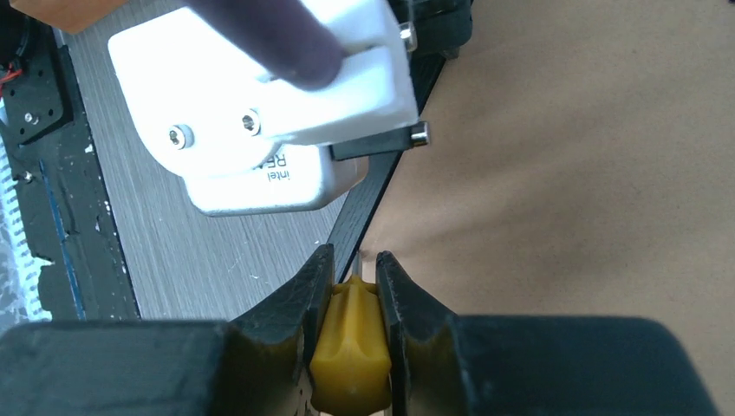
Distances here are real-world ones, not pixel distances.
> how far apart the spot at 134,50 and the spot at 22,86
approx. 39.1 centimetres
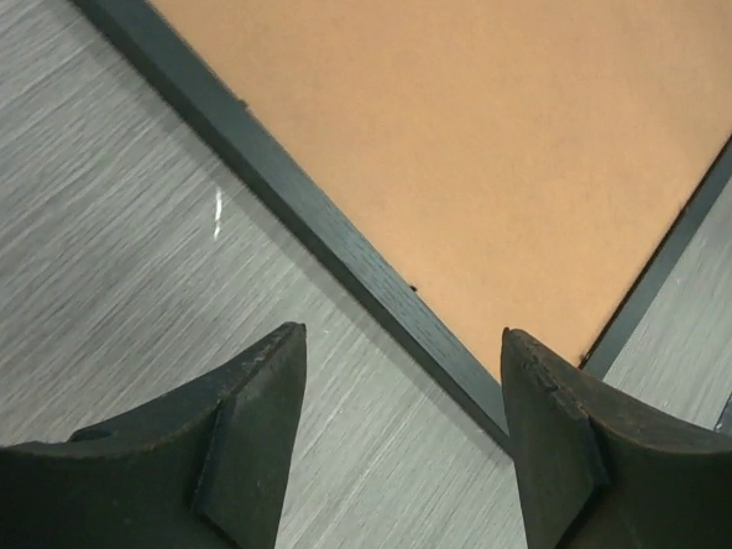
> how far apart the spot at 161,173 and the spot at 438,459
approx. 21.1 centimetres
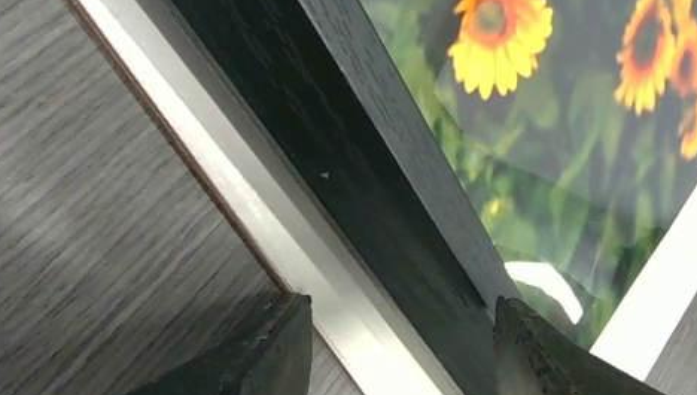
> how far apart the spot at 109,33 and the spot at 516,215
approx. 12.6 centimetres
